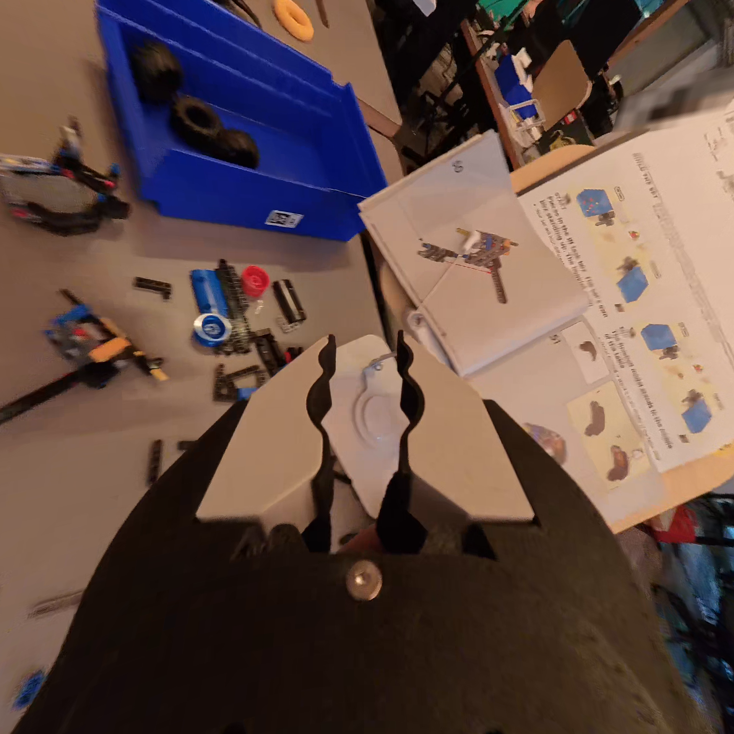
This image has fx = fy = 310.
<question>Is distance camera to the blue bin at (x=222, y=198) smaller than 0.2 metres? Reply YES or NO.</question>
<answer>NO</answer>
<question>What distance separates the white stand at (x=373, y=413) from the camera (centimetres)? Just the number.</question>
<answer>42.2</answer>
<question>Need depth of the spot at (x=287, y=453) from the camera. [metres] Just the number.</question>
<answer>0.075</answer>
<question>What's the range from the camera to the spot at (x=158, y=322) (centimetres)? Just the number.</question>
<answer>30.4</answer>
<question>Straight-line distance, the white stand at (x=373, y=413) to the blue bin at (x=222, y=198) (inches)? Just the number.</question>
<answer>12.1</answer>
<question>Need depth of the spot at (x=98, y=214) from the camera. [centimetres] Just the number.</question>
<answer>27.0</answer>
